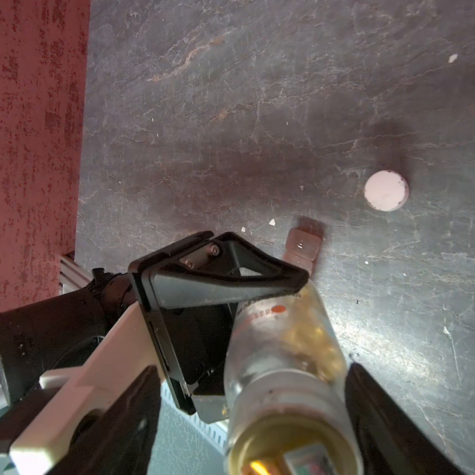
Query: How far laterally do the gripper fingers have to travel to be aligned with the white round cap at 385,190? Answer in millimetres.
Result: 118 millimetres to the right
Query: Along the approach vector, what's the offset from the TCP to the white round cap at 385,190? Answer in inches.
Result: 6.0 inches
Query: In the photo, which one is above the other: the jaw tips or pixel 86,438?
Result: the jaw tips
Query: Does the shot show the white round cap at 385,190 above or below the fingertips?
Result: above
